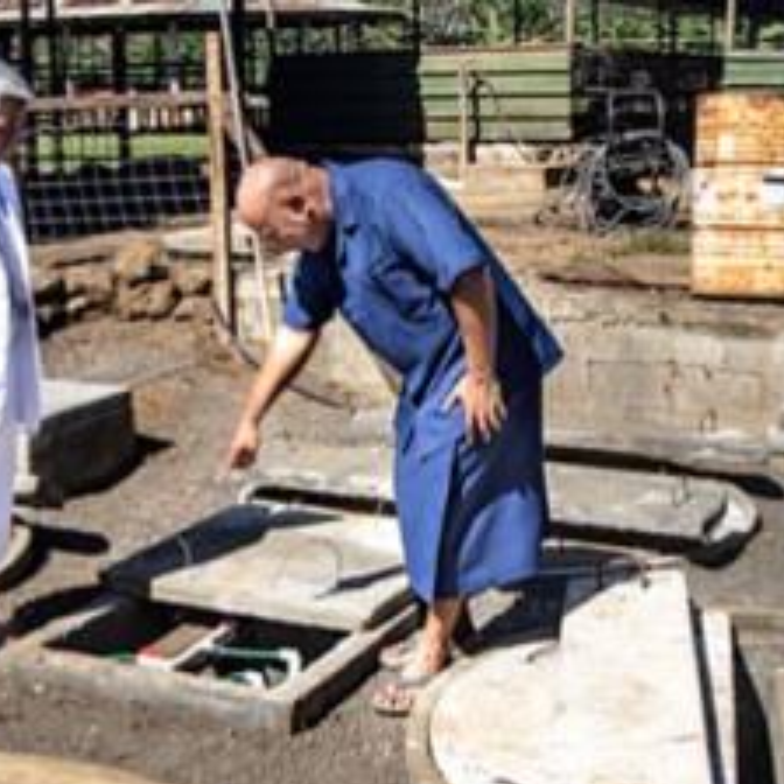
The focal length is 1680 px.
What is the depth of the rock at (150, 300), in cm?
1060.9
